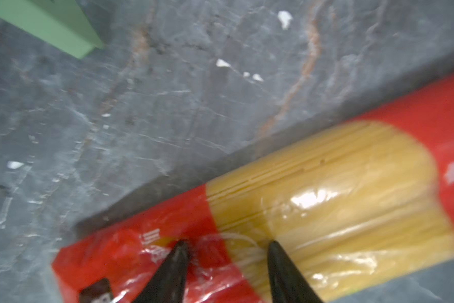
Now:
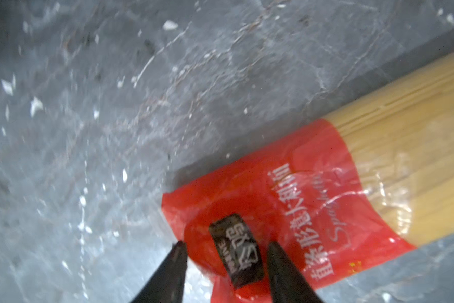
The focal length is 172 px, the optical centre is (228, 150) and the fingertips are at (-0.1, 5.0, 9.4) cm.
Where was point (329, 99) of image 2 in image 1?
[176, 184]
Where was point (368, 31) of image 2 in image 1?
[189, 112]
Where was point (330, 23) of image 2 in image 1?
[153, 116]
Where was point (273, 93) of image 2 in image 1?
[125, 195]
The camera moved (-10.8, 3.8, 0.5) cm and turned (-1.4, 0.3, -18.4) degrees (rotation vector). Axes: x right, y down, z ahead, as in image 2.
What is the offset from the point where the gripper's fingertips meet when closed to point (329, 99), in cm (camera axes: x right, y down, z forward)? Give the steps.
Same point in image 1: (176, 184)
Lens distortion: small
Corrected for the turn = (176, 184) rotated by (1.4, -0.3, 18.4) degrees = (168, 162)
Shift in x = 168 - 329 = -161 px
Pixels from centre = 168 - 228 = -60 px
Depth = (focal length × move right - pixels from centre × move ahead) / shift = (172 × (-10.8) - (-60) × 0.5) / (-161) = (-1857.6 - (-30)) / (-161) = -1827.6 / (-161) = 11.4 cm
Right of the camera ≈ 6.8 cm
Down from the camera ≈ -3.2 cm
From the fingertips = (right, down, depth) - fingertips = (6.8, -3.2, 11.4) - (-0.1, 5.0, 9.4) = (6.9, -8.2, 2.0) cm
Would closing now pinch that exact spot? no
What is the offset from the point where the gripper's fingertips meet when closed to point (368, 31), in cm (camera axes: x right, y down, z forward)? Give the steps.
Same point in image 1: (189, 112)
Lens distortion: small
Corrected for the turn = (189, 112) rotated by (1.4, -0.3, 18.4) degrees = (203, 97)
Shift in x = 203 - 368 = -165 px
Pixels from centre = 203 - 228 = -25 px
Depth = (focal length × move right - pixels from centre × move ahead) / shift = (172 × (-10.8) - (-25) × 0.5) / (-165) = (-1857.6 - (-12.5)) / (-165) = -1845.1 / (-165) = 11.2 cm
Right of the camera ≈ 9.2 cm
Down from the camera ≈ -7.3 cm
From the fingertips = (right, down, depth) - fingertips = (9.2, -7.3, 11.2) - (-0.1, 5.0, 9.4) = (9.3, -12.3, 1.8) cm
Would closing now pinch that exact spot? no
